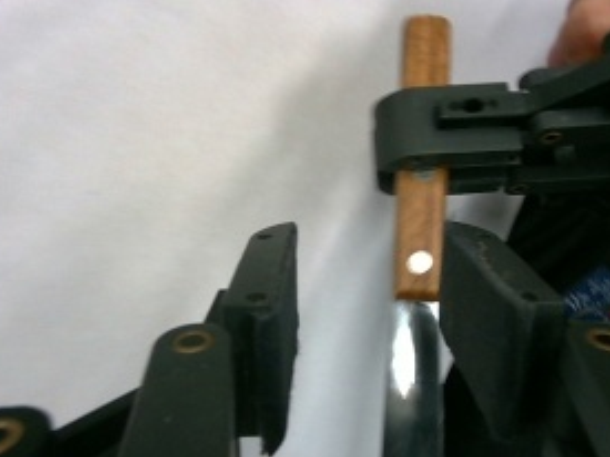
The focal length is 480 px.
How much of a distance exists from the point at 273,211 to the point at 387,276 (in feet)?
0.168

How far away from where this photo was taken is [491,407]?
8.0cm

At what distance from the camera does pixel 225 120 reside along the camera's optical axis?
190 mm

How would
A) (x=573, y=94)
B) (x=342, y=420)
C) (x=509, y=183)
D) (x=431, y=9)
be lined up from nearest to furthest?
1. (x=573, y=94)
2. (x=509, y=183)
3. (x=342, y=420)
4. (x=431, y=9)

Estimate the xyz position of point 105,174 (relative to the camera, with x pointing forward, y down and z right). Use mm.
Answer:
(171, -19, -69)

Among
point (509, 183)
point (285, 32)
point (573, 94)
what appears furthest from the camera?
point (285, 32)

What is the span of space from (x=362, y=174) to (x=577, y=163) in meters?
0.084

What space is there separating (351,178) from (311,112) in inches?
1.30

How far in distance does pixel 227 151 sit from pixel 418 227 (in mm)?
87

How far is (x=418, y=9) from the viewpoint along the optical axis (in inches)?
9.40

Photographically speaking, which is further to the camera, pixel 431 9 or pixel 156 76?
pixel 431 9

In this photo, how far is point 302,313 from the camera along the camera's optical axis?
0.575ft

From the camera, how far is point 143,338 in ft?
0.519

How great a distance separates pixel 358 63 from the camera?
0.217 m

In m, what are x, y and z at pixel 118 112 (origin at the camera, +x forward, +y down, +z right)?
(0.179, -0.042, -0.068)

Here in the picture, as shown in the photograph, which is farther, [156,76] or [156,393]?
[156,76]

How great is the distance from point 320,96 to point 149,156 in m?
0.076

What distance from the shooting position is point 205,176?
0.593 feet

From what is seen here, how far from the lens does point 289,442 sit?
0.161 metres

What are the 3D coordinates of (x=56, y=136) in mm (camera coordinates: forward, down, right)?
(170, -32, -85)

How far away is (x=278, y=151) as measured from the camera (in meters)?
0.192

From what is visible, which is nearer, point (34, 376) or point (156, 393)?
point (156, 393)

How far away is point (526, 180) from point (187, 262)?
114 mm
